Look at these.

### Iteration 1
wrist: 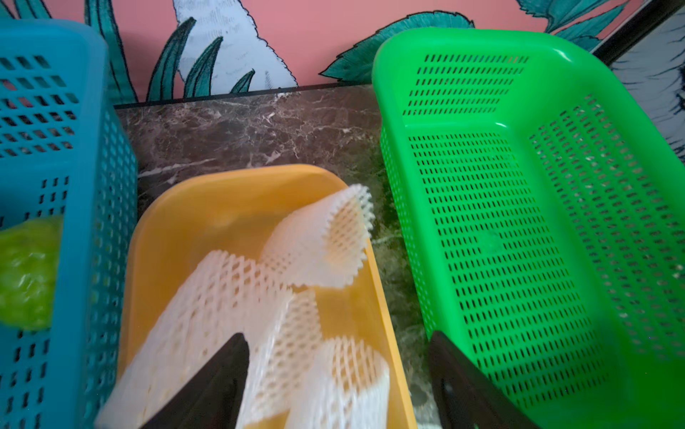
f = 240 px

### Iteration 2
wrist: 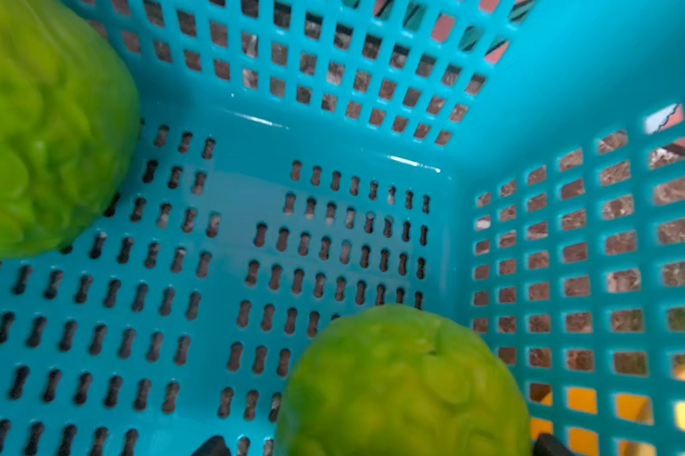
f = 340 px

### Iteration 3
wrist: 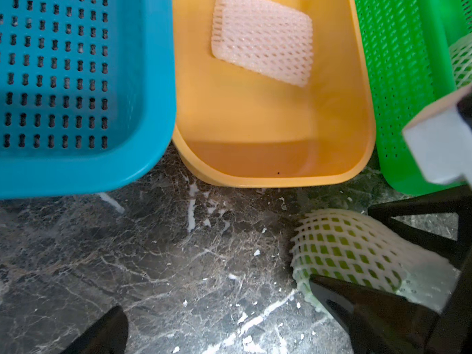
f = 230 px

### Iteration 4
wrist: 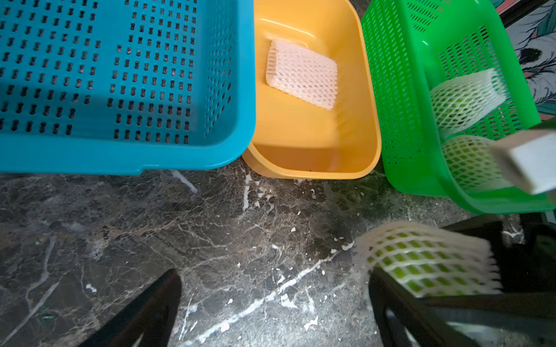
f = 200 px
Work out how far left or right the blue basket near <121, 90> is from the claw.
left: 15.7 cm
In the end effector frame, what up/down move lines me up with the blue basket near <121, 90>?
up: 6.4 cm
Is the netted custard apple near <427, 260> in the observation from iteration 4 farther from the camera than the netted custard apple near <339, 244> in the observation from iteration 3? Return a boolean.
false
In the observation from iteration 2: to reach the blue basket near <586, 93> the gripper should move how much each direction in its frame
right: 6.9 cm / up: 8.2 cm / forward: 6.2 cm
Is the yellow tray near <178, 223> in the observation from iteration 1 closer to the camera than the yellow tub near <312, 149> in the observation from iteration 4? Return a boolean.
true
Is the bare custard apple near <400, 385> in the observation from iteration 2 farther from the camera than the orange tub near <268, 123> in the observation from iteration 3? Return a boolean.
false
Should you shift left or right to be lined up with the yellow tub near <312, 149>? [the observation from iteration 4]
right
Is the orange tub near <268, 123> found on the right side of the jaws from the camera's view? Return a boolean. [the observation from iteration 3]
true
